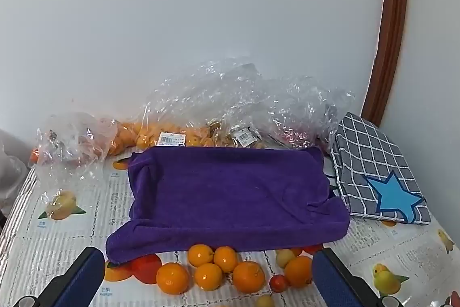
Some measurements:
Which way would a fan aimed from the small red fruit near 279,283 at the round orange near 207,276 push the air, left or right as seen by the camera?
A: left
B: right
A: left
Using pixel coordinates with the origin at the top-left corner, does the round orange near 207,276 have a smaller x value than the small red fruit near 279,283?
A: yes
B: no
A: yes
